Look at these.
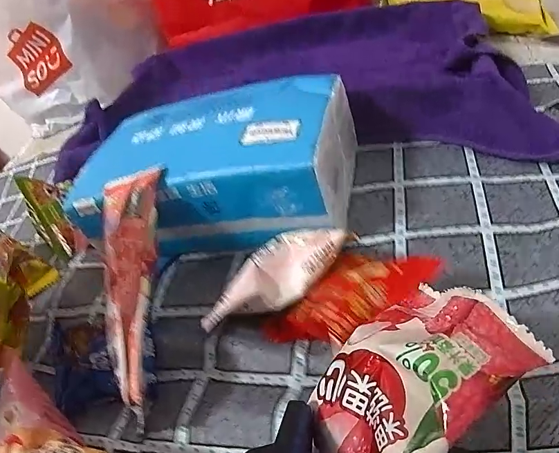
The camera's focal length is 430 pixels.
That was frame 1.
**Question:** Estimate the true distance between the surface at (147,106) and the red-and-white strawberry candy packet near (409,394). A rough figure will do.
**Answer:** I'd say 406 millimetres.

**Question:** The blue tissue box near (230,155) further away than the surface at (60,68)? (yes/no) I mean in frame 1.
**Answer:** no

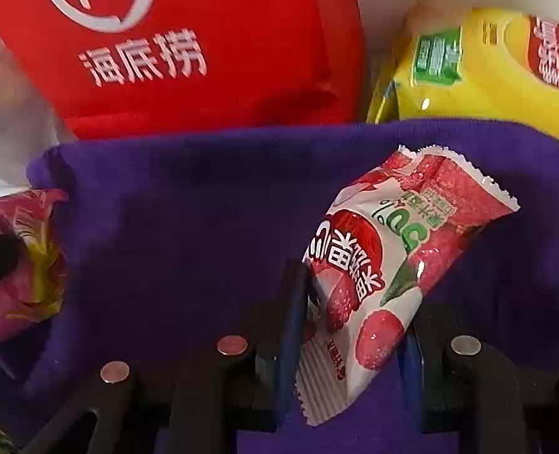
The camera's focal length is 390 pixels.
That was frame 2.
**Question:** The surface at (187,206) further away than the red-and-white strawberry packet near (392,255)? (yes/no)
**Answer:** yes

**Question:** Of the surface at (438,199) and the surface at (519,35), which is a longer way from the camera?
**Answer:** The surface at (519,35), I'd say.

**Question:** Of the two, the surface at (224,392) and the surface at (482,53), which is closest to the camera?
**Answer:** The surface at (224,392) is in front.

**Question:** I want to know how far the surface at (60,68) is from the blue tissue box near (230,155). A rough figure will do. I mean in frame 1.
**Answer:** Close to 405 millimetres.

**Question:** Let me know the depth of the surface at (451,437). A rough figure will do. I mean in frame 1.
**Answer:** I'd estimate 72 millimetres.

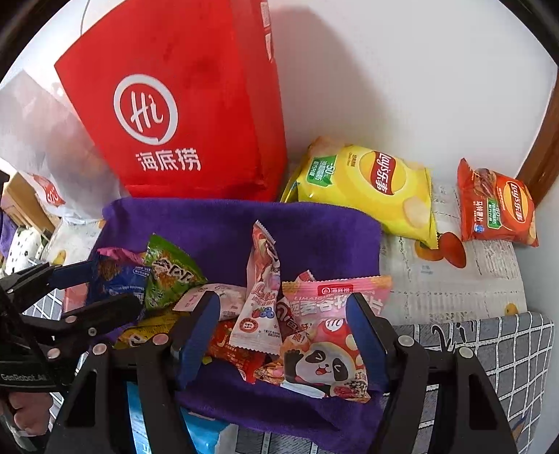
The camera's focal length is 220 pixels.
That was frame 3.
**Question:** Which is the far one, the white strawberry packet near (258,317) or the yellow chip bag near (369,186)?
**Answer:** The yellow chip bag is the more distant one.

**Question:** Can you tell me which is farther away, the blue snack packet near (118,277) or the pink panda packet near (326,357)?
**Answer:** The blue snack packet is the farther one.

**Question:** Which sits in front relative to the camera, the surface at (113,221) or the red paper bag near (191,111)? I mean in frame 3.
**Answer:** The red paper bag near (191,111), it seems.

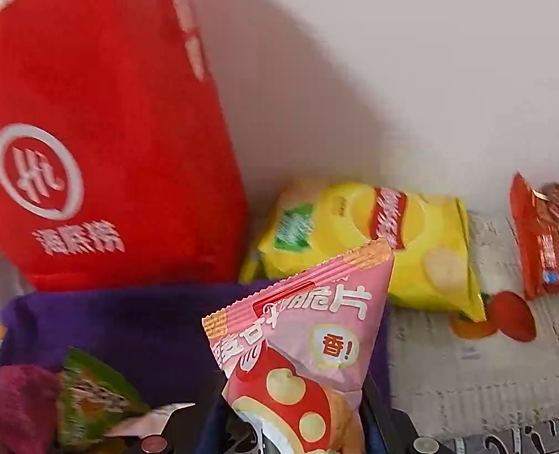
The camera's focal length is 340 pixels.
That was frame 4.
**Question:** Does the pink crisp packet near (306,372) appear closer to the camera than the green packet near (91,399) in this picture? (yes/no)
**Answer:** yes

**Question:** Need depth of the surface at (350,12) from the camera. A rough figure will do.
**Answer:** It's about 222 millimetres away.

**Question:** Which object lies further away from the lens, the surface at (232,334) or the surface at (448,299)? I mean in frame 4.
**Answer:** The surface at (448,299) sits farther back.

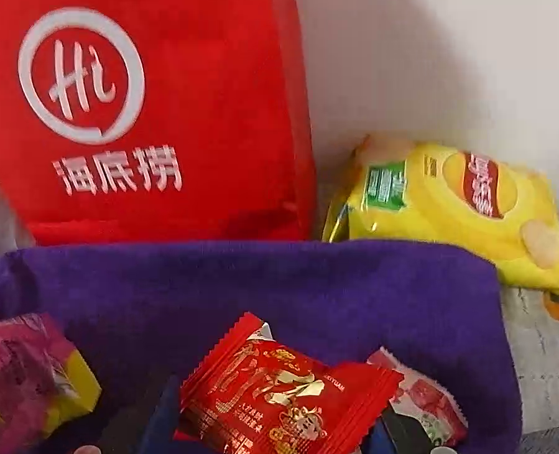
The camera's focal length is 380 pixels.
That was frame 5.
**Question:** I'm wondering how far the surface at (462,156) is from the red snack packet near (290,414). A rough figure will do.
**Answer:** The distance is about 246 millimetres.

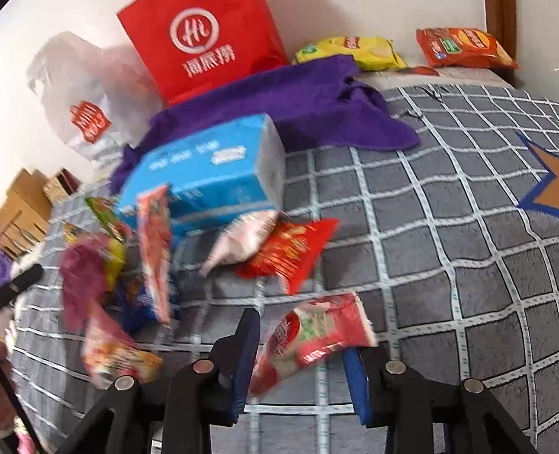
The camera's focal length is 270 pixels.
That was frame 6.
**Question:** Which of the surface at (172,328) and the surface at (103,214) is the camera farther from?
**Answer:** The surface at (103,214) is farther.

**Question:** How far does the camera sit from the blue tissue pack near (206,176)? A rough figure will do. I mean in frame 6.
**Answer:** Somewhere near 196 millimetres.

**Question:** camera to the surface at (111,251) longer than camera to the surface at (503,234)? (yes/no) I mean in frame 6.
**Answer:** yes

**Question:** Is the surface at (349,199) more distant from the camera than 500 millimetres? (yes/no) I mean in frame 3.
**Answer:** no

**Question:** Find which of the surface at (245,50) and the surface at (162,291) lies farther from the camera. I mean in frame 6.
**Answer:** I'd go with the surface at (245,50).

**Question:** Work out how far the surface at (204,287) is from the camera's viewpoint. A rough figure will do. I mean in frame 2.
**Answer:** Somewhere near 212 millimetres.

